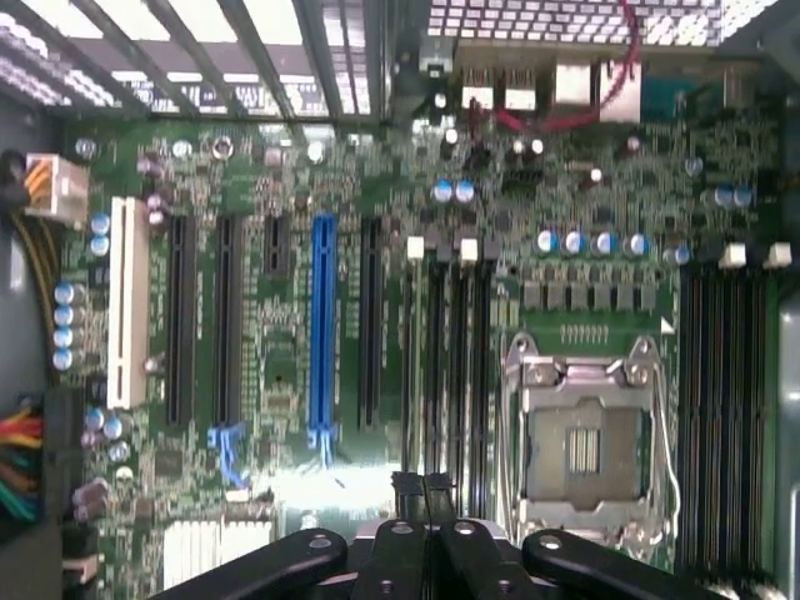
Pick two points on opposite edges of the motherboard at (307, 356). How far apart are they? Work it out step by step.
True size ≈ 27.4 cm
Opposite edges: (59, 361), (677, 350)
Size in pixels = √((677 − 59)² + (361 − 350)²) = 618 px
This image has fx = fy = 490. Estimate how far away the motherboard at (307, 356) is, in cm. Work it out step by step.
Distance from the camera = focal length × true size / size in pixels = 490 × 27.4 / 618 = 21.7 cm
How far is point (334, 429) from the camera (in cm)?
21.7
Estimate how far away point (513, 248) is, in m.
0.223
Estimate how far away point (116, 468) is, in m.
0.217
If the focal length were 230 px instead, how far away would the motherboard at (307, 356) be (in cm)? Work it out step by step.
Distance from the camera = focal length × true size / size in pixels = 230 × 27.4 / 618 = 10.2 cm
